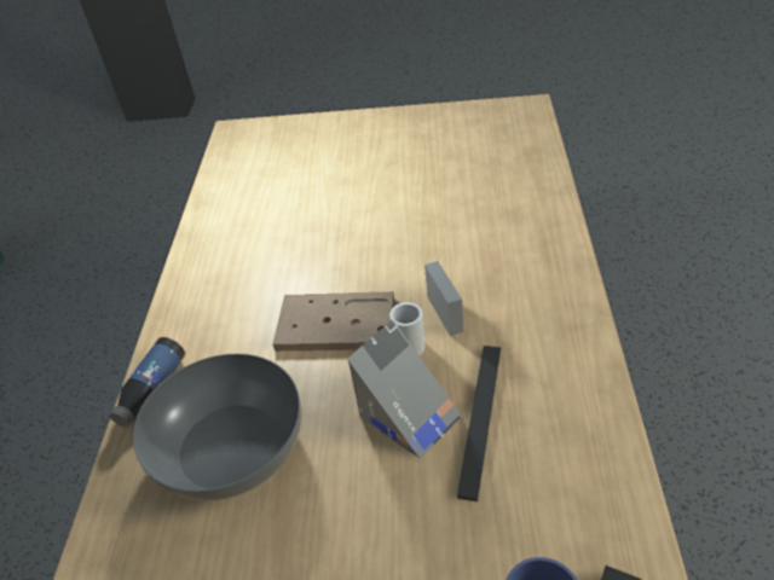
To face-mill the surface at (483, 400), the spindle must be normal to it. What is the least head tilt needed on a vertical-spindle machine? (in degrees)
roughly 0°

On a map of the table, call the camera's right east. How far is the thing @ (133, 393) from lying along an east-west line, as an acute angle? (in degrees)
roughly 71°

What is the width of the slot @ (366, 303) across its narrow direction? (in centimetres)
roughly 2 cm

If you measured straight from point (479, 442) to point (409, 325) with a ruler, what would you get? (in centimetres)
roughly 19 cm

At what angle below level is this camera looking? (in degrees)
roughly 43°

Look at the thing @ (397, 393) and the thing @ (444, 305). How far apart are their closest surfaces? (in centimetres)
roughly 10 cm

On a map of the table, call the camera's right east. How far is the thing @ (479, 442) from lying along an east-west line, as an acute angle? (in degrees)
roughly 77°

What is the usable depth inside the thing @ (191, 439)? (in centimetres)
roughly 6 cm

